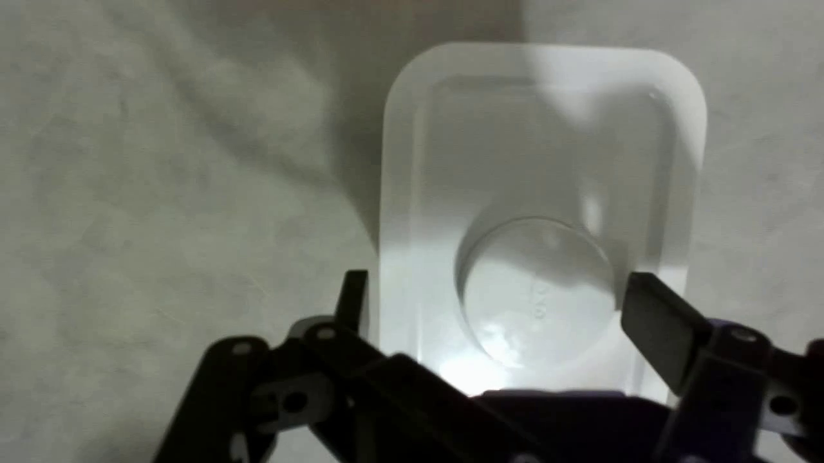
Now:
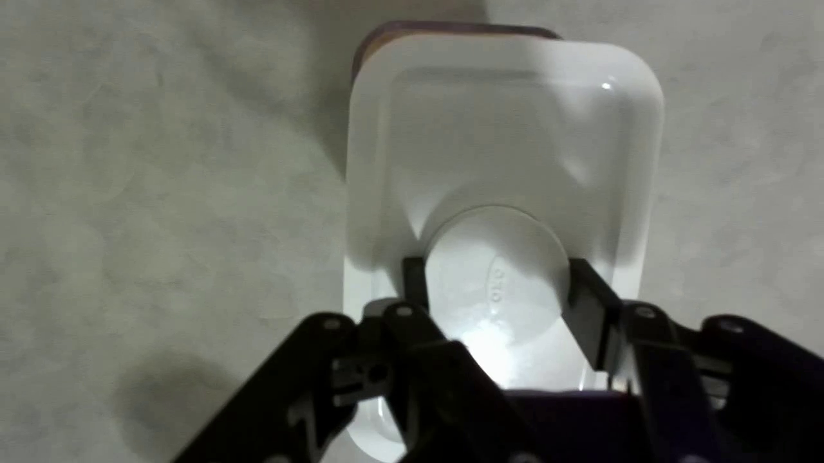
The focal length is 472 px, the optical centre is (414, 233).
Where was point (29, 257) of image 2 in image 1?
out of view
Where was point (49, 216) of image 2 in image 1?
out of view
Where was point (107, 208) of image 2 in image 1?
[62, 257]
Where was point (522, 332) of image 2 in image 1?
moved
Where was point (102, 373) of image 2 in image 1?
[58, 444]
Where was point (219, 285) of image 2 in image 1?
[196, 344]
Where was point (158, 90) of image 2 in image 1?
[122, 122]
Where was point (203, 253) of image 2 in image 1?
[176, 308]
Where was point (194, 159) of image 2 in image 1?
[165, 201]
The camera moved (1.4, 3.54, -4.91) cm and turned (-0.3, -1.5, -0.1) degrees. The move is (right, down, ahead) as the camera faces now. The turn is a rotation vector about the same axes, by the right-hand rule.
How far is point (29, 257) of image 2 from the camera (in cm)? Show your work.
In image 1: out of view, so can't triangulate
Depth by eye ≈ 39.5 cm
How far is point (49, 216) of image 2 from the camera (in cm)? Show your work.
In image 1: out of view, so can't triangulate
Depth by eye ≈ 38.7 cm
